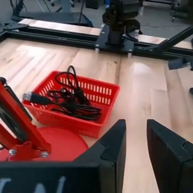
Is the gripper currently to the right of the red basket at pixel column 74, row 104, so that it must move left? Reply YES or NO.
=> YES
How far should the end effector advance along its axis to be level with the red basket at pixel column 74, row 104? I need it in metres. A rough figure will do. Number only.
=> 0.20
